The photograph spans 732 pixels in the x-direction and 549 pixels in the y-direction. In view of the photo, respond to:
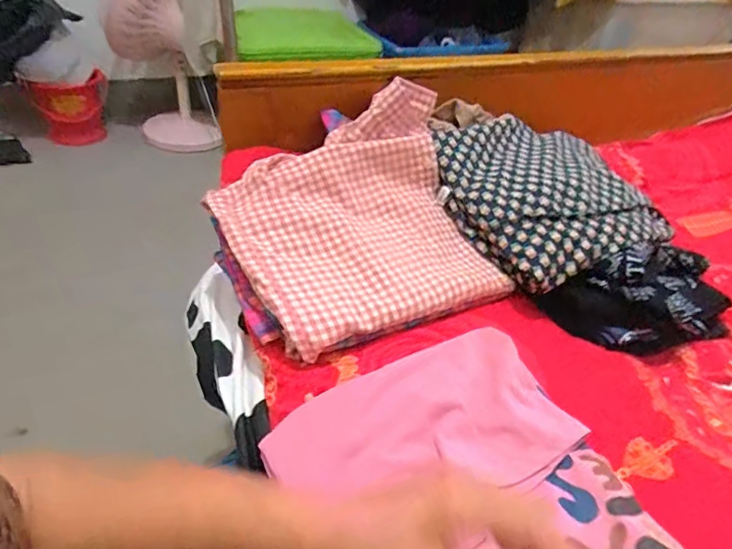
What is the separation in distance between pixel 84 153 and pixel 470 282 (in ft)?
5.91

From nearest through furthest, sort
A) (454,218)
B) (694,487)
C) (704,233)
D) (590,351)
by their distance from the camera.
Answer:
(694,487), (590,351), (454,218), (704,233)

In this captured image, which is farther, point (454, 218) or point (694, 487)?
point (454, 218)

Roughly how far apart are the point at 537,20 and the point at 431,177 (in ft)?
5.49

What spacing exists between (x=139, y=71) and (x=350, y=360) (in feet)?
6.18

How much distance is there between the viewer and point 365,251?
1.807 feet

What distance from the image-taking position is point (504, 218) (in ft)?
1.92

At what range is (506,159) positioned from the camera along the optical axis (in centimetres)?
66.1

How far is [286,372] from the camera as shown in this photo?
18.59 inches

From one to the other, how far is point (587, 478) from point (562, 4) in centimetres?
197.0

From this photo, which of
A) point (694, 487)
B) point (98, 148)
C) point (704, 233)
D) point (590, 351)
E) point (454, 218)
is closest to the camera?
point (694, 487)

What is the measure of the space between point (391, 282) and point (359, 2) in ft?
6.13

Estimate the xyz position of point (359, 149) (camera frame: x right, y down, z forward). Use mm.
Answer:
(-8, -146, 592)

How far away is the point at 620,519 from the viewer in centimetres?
38.4

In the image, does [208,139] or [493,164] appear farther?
[208,139]

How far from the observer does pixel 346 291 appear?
0.50 meters

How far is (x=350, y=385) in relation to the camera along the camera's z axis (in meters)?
0.45

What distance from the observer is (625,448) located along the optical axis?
0.45 meters

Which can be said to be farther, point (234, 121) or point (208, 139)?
point (208, 139)

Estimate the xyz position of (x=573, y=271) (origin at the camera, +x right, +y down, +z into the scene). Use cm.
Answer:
(22.9, -0.4, 56.1)

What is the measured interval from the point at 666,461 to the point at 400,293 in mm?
278

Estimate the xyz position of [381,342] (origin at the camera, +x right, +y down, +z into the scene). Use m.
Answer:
(0.015, 0.068, 0.506)

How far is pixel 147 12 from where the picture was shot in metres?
1.55
